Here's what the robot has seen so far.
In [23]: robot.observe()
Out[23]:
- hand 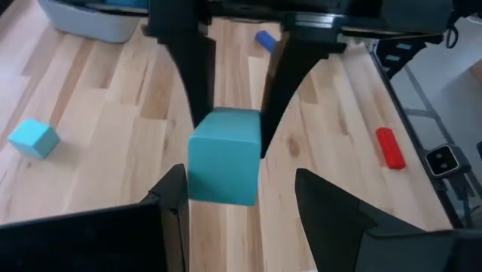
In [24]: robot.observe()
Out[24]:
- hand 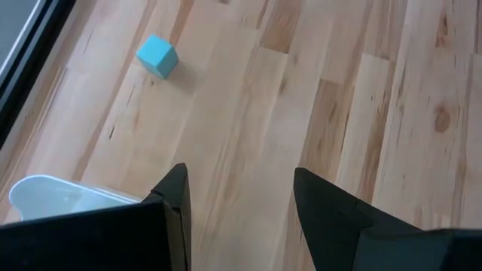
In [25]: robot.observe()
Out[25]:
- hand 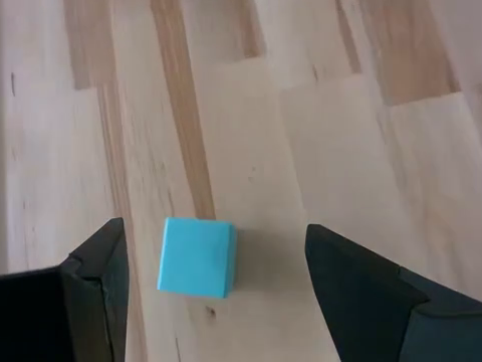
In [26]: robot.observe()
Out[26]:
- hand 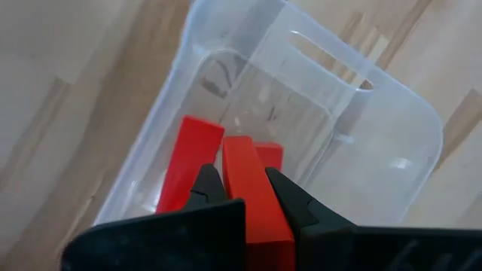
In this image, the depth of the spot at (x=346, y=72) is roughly 0.192 meters.
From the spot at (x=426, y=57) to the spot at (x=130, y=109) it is 0.239 meters.
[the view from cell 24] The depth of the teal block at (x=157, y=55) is 0.258 meters.
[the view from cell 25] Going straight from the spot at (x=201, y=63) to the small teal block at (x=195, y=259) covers 0.108 meters.
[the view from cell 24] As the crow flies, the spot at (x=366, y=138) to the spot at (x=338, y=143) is 0.033 meters.
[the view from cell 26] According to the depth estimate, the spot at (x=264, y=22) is 0.173 meters from the camera.
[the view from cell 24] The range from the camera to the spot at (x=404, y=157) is 0.273 meters.
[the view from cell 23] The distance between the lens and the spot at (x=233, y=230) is 0.294 meters.
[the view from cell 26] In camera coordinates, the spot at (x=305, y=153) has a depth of 0.198 meters.
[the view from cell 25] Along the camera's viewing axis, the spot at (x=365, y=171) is 0.161 meters out.
